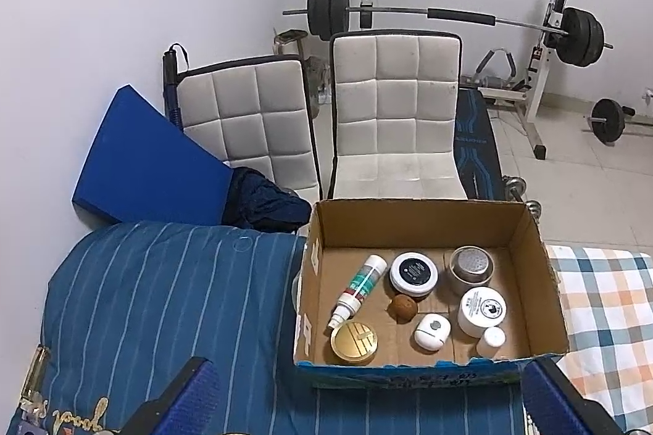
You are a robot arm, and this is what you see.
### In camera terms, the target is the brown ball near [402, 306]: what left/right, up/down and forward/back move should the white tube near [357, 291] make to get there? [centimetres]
right by 6.5 cm; down by 2.3 cm; back by 0.2 cm

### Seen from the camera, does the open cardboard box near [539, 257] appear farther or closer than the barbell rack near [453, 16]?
closer

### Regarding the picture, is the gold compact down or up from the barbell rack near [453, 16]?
down

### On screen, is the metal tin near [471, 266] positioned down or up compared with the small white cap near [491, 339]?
up

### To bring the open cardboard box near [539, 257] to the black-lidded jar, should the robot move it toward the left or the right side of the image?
left

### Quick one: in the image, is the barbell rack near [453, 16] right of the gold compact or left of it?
right

